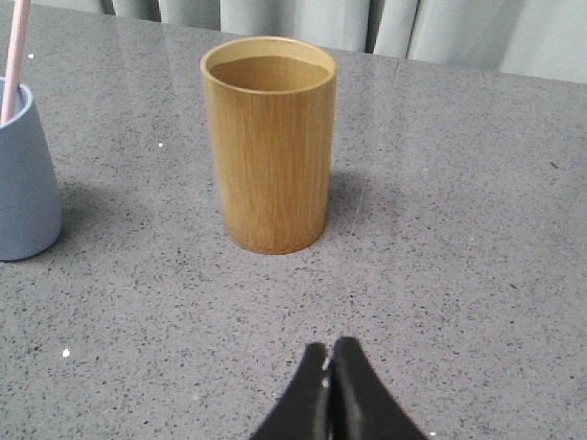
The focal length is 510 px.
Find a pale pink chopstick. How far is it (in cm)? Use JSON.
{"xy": [19, 37], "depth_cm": 30.7}
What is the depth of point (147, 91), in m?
0.541
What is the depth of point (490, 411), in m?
0.295
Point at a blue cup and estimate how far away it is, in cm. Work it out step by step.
Location: (31, 213)
Opposite edges: (30, 91), (30, 255)
Span in the image = 255 − 91 = 164 px
Real span ≈ 11.0 cm
Distance from the camera = focal length × real span ÷ span in the image = 510 × 11.0 ÷ 164 = 34.2 cm
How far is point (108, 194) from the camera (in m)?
0.414
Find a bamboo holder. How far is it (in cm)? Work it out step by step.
Location: (267, 206)
Opposite edges: (268, 37), (268, 253)
Span in the image = 253 − 37 = 216 px
Real span ≈ 14.7 cm
Distance from the camera = focal length × real span ÷ span in the image = 510 × 14.7 ÷ 216 = 34.7 cm
